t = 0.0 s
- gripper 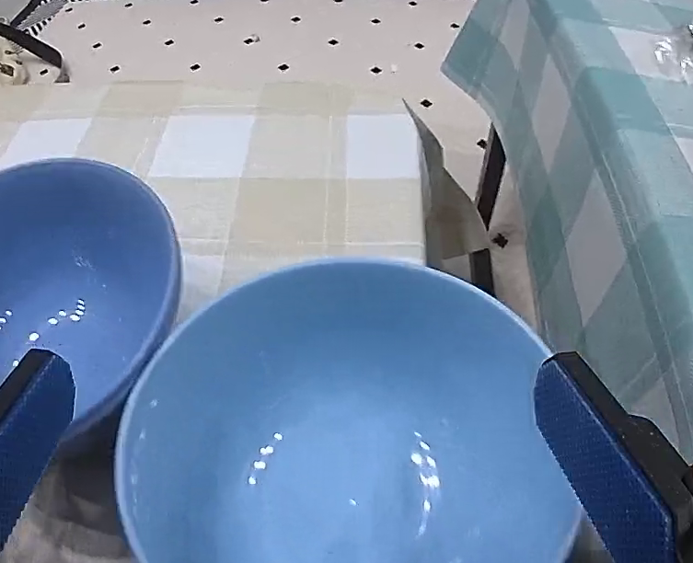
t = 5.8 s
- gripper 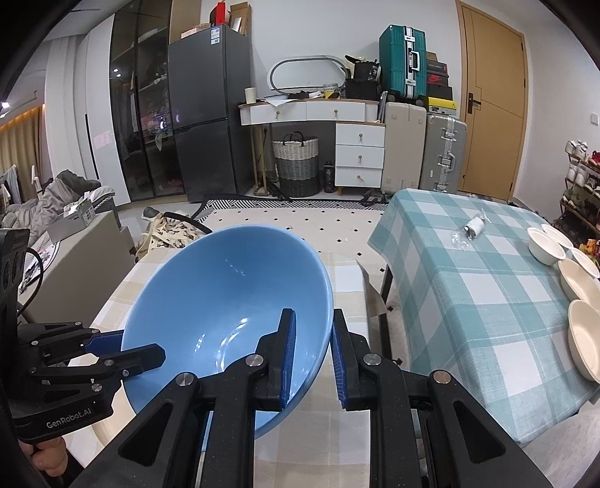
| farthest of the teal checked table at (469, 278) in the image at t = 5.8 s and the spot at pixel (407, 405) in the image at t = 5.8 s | The teal checked table at (469, 278) in the image at t = 5.8 s |
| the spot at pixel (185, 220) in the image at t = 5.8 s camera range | 122.2 centimeters |
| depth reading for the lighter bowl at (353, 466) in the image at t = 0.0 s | 24.8 centimeters |
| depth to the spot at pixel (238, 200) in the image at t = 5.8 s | 166.5 centimeters |
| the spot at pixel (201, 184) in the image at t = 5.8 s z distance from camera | 164.0 centimeters |
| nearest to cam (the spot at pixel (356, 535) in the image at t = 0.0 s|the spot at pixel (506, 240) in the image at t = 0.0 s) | The spot at pixel (356, 535) in the image at t = 0.0 s |
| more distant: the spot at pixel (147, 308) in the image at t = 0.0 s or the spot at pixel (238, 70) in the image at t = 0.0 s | The spot at pixel (238, 70) in the image at t = 0.0 s |
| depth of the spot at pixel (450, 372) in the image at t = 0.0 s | 24.4 centimeters |
